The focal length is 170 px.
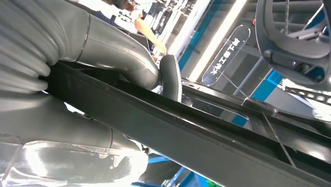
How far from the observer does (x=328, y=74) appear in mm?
223

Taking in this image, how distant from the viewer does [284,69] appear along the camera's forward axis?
291mm

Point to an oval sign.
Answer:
(228, 52)

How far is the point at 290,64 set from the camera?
0.28 metres

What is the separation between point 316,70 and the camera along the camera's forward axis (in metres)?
0.24

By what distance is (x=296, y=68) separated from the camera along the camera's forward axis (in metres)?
0.27
